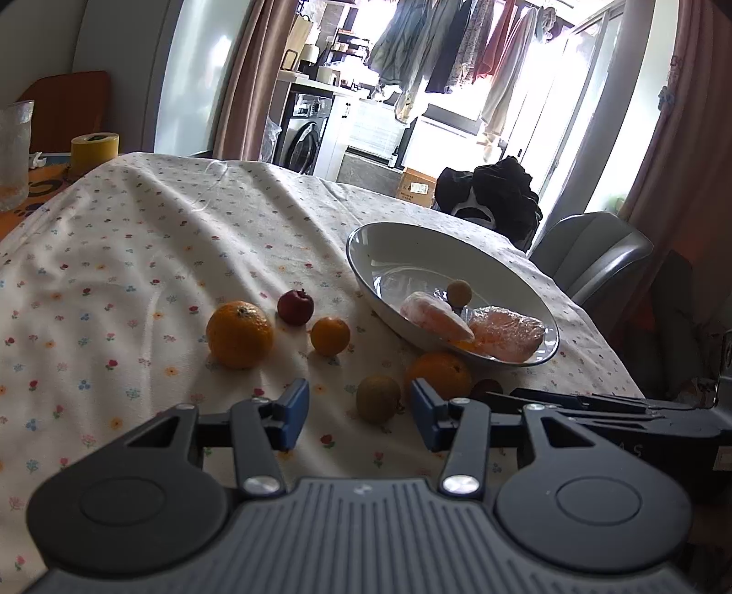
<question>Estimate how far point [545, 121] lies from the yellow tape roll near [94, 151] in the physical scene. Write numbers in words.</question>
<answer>Two hundred twenty centimetres</answer>
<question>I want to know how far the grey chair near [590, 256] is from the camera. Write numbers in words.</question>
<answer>Ninety-two centimetres</answer>
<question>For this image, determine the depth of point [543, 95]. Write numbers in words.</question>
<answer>One hundred sixty-eight centimetres</answer>
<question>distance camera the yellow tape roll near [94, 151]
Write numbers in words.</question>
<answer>Thirty-three centimetres</answer>
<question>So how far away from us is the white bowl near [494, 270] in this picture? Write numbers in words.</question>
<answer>Thirty-five centimetres</answer>
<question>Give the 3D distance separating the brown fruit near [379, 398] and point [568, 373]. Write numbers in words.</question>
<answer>Twenty-three centimetres</answer>
